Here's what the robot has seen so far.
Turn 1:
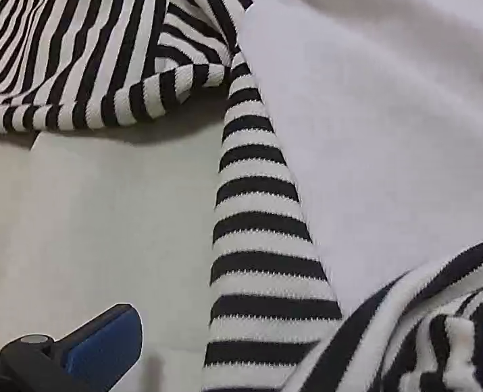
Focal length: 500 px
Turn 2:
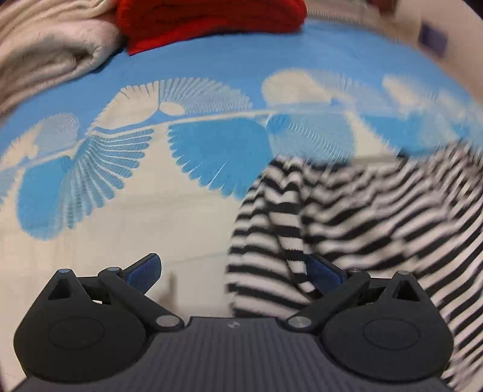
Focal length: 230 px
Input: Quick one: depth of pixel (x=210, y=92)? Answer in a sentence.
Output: It's 34.7cm away.
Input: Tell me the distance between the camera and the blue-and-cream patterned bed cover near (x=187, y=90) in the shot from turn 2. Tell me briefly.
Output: Approximately 35.3cm.
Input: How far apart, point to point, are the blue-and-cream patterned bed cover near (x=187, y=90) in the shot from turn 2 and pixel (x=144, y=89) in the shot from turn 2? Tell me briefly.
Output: approx 9.2cm
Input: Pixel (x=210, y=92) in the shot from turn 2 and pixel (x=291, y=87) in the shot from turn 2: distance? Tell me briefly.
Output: About 14.7cm, straight-line.
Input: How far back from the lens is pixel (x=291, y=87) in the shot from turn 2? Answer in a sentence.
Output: Its depth is about 36.0cm.
